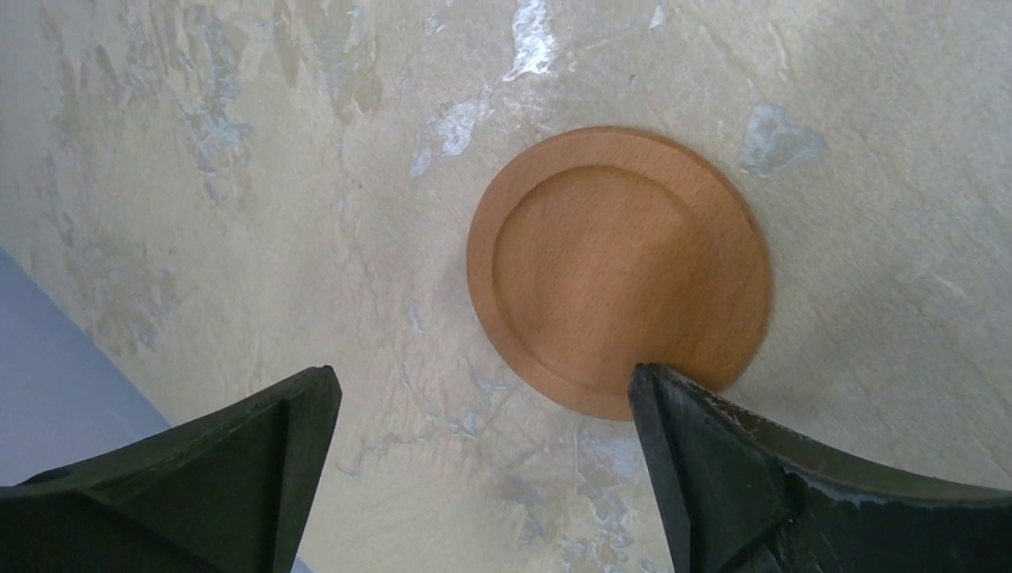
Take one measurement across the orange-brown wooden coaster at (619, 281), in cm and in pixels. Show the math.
Physical size ≈ 8.9 cm
Edges: (478, 314), (756, 224)
Apparent size = sqrt((756 - 478)^2 + (314 - 224)^2) = 292 px
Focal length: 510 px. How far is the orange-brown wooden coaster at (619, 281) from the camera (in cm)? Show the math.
Distance = focal length * physical size / apparent size = 510 * 8.9 / 292 = 15.5 cm
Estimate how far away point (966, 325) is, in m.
0.118
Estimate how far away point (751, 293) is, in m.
0.133
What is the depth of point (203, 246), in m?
0.247
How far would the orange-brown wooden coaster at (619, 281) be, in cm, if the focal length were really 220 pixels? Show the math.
Distance = focal length * physical size / apparent size = 220 * 8.9 / 292 = 6.7 cm
